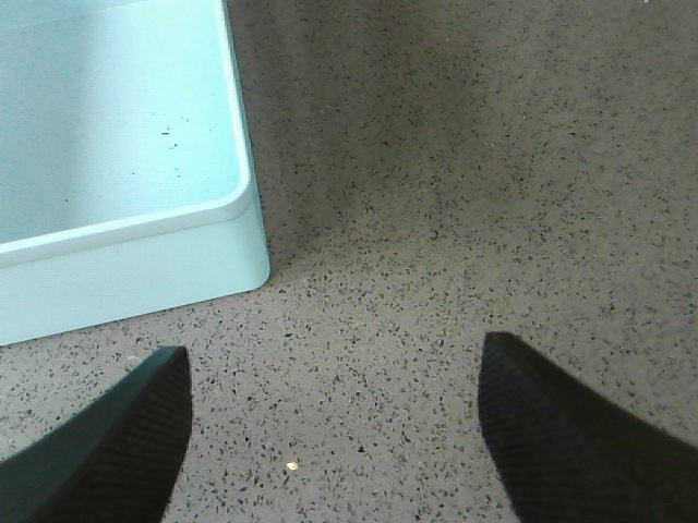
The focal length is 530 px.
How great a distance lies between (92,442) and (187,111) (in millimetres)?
353

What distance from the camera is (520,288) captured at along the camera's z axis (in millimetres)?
311

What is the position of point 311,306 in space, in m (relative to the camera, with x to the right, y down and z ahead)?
(-0.023, 0.041, 0.313)

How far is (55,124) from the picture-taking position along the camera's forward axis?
1.309ft

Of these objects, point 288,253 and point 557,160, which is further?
point 557,160

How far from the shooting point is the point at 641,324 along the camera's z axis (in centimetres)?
29.5

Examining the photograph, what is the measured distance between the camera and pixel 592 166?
1.153 ft

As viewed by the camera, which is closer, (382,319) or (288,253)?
(382,319)

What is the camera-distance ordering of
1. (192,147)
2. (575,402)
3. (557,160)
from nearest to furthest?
(575,402) < (557,160) < (192,147)

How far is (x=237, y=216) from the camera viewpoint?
0.240m

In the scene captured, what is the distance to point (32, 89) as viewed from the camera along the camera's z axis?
41.9 centimetres

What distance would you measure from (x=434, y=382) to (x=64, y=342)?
0.694ft

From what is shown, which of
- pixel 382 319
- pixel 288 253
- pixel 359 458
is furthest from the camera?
pixel 288 253

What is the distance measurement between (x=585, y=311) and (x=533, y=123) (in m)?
0.140

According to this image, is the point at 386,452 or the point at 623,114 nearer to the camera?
the point at 386,452

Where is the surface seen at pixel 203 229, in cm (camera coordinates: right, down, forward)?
(-6.6, -0.4, 24.2)

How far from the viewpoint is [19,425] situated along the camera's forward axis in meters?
0.288

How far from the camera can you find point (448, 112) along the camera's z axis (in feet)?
1.257

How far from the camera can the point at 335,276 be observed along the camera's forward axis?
1.058ft

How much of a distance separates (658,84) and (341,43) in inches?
9.25

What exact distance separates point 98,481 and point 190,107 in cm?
36.1

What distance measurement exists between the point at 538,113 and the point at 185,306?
26.9 cm

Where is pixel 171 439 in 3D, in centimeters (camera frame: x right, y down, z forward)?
(-3.3, 3.8, 10.0)
